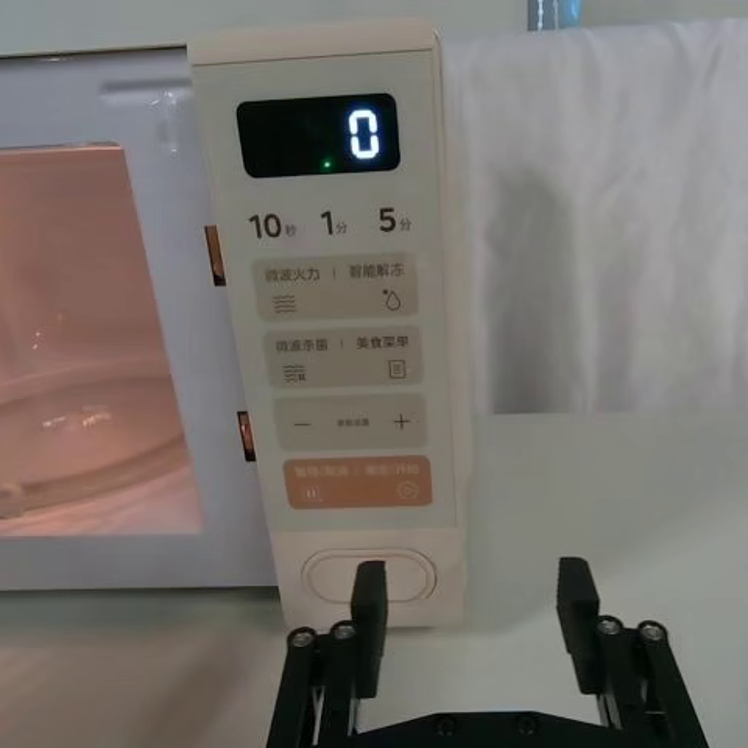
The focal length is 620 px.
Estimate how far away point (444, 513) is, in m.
0.25
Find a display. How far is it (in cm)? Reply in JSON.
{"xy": [331, 133], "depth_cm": 19.9}
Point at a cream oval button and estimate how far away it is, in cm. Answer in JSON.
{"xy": [328, 572], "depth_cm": 26.1}
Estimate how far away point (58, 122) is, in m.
0.20
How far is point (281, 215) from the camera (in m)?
0.21
